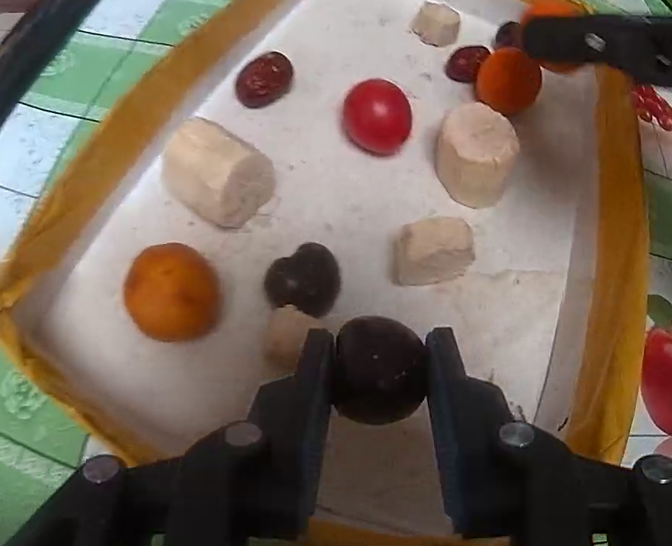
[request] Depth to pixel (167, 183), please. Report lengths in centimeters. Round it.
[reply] 17
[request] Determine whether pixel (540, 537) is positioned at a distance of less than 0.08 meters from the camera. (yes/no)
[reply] Yes.
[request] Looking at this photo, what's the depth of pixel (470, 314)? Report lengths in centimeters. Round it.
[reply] 18
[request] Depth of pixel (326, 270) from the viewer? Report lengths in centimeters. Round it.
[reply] 16
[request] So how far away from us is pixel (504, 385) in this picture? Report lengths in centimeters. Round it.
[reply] 16
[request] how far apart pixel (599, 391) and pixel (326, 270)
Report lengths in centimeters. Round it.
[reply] 10
